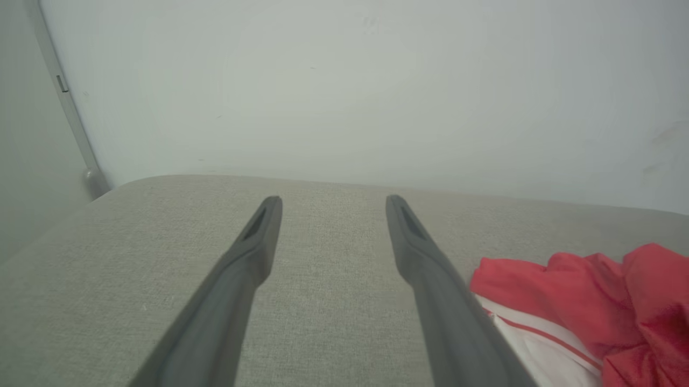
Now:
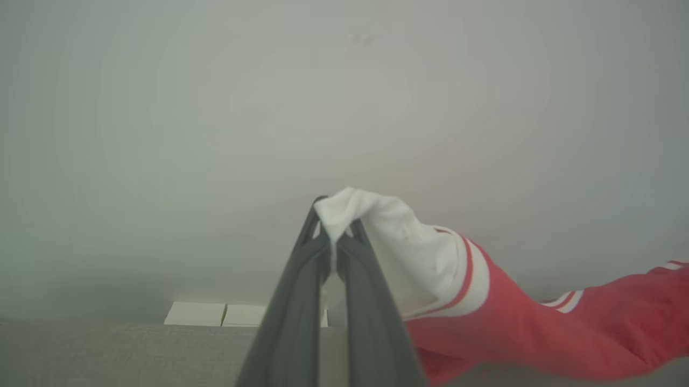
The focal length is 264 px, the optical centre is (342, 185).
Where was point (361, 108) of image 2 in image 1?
[359, 56]
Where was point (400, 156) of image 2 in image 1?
[386, 84]
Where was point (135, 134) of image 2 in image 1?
[235, 85]
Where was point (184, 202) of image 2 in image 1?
[261, 128]
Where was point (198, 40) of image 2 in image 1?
[270, 27]
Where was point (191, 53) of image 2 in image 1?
[267, 35]
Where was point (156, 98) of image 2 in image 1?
[248, 62]
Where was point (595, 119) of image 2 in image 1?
[507, 46]
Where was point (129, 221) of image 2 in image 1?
[228, 145]
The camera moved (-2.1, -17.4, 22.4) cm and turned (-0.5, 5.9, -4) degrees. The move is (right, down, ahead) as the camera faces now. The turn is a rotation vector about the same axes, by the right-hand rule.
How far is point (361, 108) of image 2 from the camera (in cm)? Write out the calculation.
Match in image 1: (359, 56)
Lens distortion: small
With the camera's turn undone = (359, 56) rotated by (0.5, -5.9, 4) degrees = (341, 54)
Shift in y = 54 - 108 = -54 px
Pixels from centre = 54 - 185 = -131 px
Depth = (focal length * move down - pixels from centre * move ahead) / shift = (264 * (-17.4) - (-131) * 22.4) / (-54) = (-4593.6 - (-2934.4)) / (-54) = -1659.2 / (-54) = 30.7 cm
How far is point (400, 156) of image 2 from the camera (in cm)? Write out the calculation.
Match in image 1: (386, 84)
Lens distortion: small
With the camera's turn undone = (386, 84) rotated by (0.5, -5.9, 4) degrees = (365, 85)
Shift in y = 85 - 156 = -71 px
Pixels from centre = 85 - 185 = -100 px
Depth = (focal length * move down - pixels from centre * move ahead) / shift = (264 * (-17.4) - (-100) * 22.4) / (-71) = (-4593.6 - (-2240)) / (-71) = -2353.6 / (-71) = 33.1 cm
